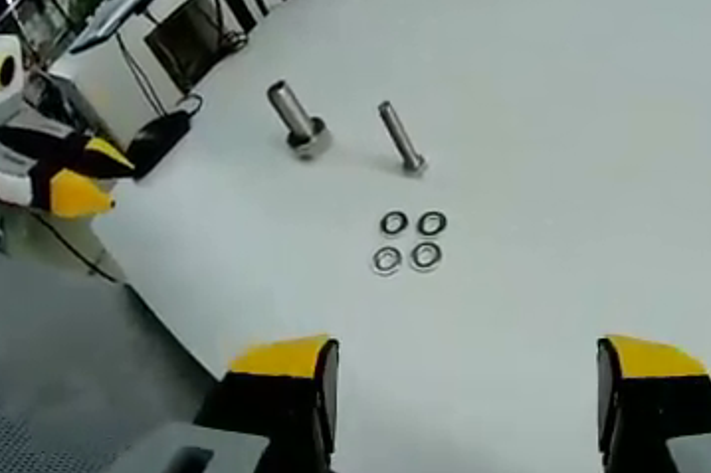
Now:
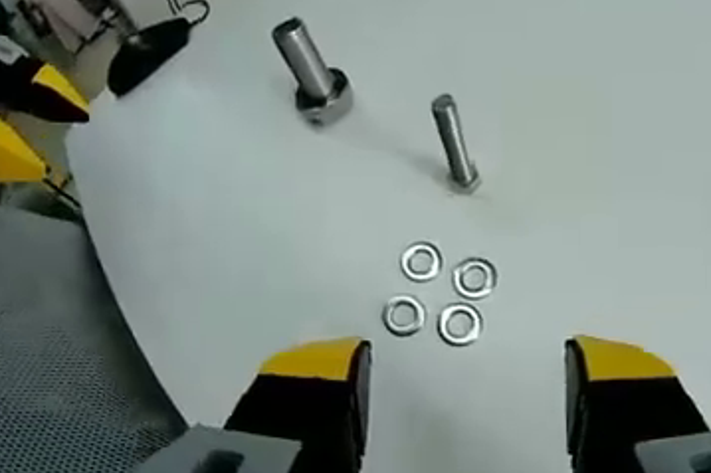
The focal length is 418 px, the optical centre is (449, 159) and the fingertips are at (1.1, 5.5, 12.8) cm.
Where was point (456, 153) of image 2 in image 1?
[404, 147]
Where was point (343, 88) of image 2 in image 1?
[322, 129]
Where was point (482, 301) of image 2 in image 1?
[441, 238]
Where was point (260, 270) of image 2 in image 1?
[279, 263]
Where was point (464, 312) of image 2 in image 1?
[429, 248]
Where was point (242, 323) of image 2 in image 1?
[271, 304]
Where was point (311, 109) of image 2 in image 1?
[300, 146]
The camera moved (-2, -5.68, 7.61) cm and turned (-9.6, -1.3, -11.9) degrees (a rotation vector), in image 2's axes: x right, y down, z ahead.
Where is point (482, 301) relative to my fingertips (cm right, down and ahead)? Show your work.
Same point in image 1: (441, 238)
Lens distortion: small
With the camera's turn undone = (441, 238) rotated by (9.6, 1.3, 11.9) degrees = (442, 165)
Shift in y = 165 - 301 = -136 px
Pixels from centre = 165 - 159 = 6 px
Depth = (focal length * move down - pixels from centre * move ahead) / shift = (418 * (-5.68) - 6 * 7.61) / (-136) = (-2374.24 - 45.66) / (-136) = -2419.9 / (-136) = 17.8 cm
Right of the camera ≈ 1.4 cm
Down from the camera ≈ 6.3 cm
Offset = (right, down, depth) - fingertips = (1.4, 6.3, 17.8) - (1.1, 5.5, 12.8) = (0.3, 0.8, 5.0) cm
Between the fingers? no
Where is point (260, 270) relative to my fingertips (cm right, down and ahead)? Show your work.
Same point in image 1: (279, 263)
Lens distortion: significant, but it mostly cancels in the depth
With the camera's turn undone = (279, 263) rotated by (9.6, 1.3, 11.9) degrees = (283, 156)
Shift in y = 156 - 270 = -114 px
Pixels from centre = 156 - 159 = -3 px
Depth = (focal length * move down - pixels from centre * move ahead) / shift = (418 * (-5.68) - (-3) * 7.61) / (-114) = (-2374.24 - (-22.83)) / (-114) = -2351.41 / (-114) = 20.6 cm
Right of the camera ≈ -10.4 cm
Down from the camera ≈ 6.0 cm
Offset = (right, down, depth) - fingertips = (-10.4, 6.0, 20.6) - (1.1, 5.5, 12.8) = (-11.5, 0.5, 7.8) cm
Between the fingers? no
